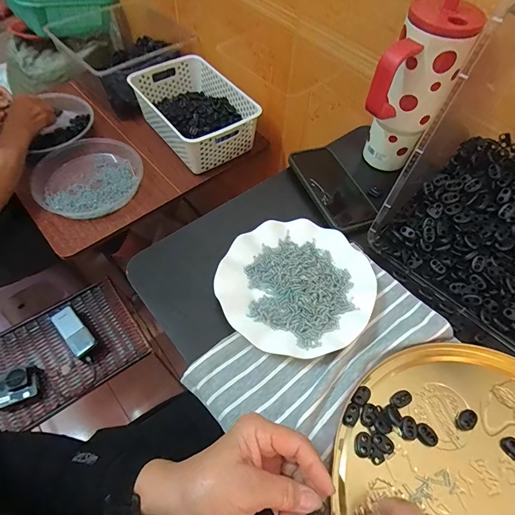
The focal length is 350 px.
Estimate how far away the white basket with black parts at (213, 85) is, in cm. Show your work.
Opposite edges: (156, 64), (239, 156)
Actual span ≈ 31.0 cm
Span in the image = √((239 - 156)² + (156 - 64)²) = 124 px
Depth = focal length · actual span / span in the image = 350 · 31.0 / 124 = 87.5 cm
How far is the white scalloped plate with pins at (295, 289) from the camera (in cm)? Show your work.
Opposite edges: (213, 286), (377, 286)
Actual span ≈ 20.0 cm
Span in the image = 377 - 213 = 164 px
Depth = focal length · actual span / span in the image = 350 · 20.0 / 164 = 42.7 cm
